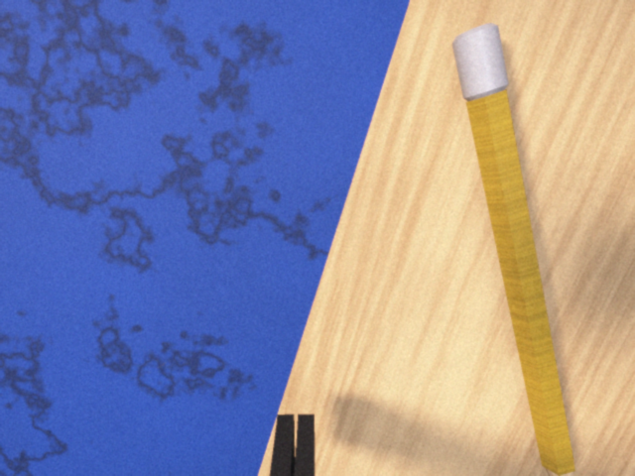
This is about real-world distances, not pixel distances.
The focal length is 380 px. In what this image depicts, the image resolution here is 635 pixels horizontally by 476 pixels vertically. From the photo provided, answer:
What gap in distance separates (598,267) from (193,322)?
0.12m

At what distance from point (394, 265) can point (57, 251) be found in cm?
9.1

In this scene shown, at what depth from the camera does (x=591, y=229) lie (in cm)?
10.4

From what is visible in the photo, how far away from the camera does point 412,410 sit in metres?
0.12

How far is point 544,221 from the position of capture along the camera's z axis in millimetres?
103

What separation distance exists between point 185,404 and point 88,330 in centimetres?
3.5

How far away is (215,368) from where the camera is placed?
111 millimetres

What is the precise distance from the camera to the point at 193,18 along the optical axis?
88mm

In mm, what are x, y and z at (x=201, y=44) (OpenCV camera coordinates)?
(-27, -46, 89)

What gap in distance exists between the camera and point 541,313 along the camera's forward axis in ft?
0.33

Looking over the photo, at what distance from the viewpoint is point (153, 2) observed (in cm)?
8.7

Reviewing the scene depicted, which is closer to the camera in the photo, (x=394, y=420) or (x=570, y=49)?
(x=570, y=49)

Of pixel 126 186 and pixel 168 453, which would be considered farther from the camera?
pixel 168 453

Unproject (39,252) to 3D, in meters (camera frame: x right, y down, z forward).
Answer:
(-0.074, 0.004, 0.100)

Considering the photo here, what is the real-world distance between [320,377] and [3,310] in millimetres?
91

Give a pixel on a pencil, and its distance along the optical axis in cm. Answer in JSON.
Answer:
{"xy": [514, 237], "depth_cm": 9.4}

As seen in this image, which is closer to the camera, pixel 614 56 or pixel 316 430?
pixel 614 56

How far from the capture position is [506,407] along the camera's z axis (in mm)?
117
